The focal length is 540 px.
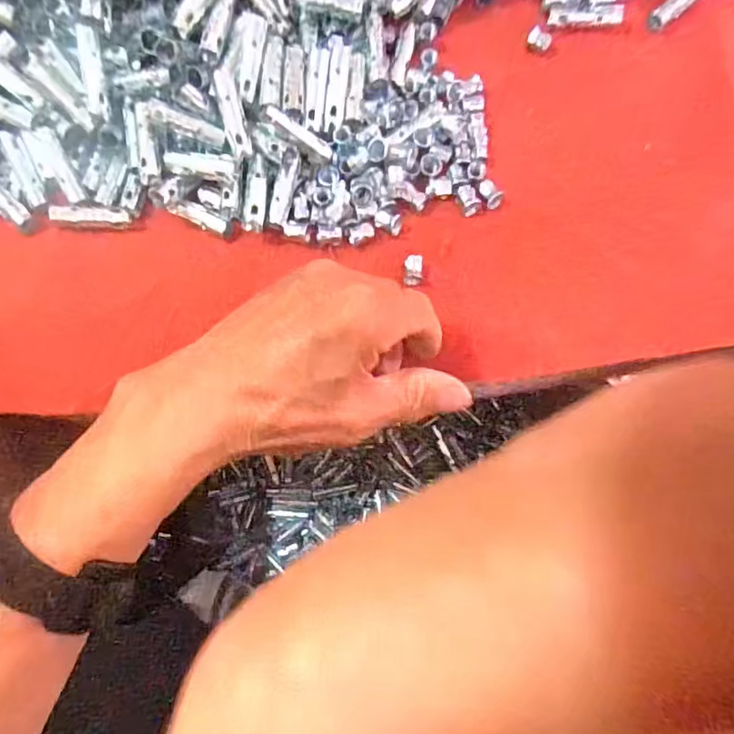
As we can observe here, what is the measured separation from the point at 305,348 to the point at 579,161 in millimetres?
202

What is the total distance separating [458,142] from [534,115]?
2.03 inches

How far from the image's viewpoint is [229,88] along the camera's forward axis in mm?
279

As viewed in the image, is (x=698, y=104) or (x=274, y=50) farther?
(x=698, y=104)

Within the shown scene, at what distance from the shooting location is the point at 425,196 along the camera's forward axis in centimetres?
29.9

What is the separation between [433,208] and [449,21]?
0.368ft

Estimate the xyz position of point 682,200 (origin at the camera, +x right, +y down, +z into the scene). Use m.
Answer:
(0.170, -0.089, 0.310)

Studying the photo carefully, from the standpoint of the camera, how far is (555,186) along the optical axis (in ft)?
1.01

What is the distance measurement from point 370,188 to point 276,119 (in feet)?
0.19

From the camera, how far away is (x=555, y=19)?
1.085 feet

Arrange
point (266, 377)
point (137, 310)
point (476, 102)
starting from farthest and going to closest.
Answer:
point (476, 102)
point (137, 310)
point (266, 377)

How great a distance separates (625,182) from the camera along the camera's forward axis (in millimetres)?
311

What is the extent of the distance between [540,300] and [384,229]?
9.1 cm

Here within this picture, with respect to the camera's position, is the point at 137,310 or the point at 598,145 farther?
the point at 598,145

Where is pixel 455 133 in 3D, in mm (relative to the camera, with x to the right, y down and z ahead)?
(46, -124, 306)

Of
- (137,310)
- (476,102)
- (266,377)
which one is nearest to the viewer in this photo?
(266,377)

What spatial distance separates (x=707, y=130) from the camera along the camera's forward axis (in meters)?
0.32

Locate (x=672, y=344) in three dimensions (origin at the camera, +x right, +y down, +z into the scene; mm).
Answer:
(157, -10, 286)

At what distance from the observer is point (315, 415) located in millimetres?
220

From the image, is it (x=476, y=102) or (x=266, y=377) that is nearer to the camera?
(x=266, y=377)

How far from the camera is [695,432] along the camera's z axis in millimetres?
438

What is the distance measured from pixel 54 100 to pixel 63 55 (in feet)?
0.07

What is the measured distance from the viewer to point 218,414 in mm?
207
